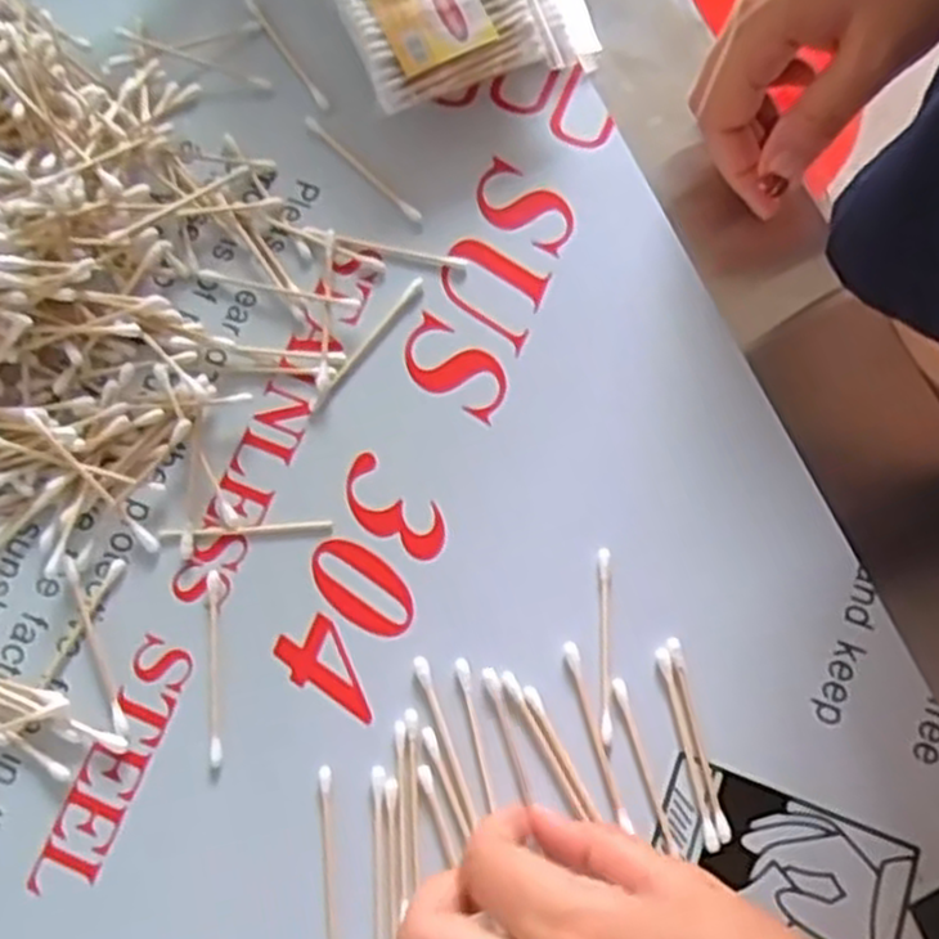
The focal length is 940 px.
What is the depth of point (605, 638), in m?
0.350
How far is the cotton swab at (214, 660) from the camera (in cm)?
35.5
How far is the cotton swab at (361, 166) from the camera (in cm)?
41.1
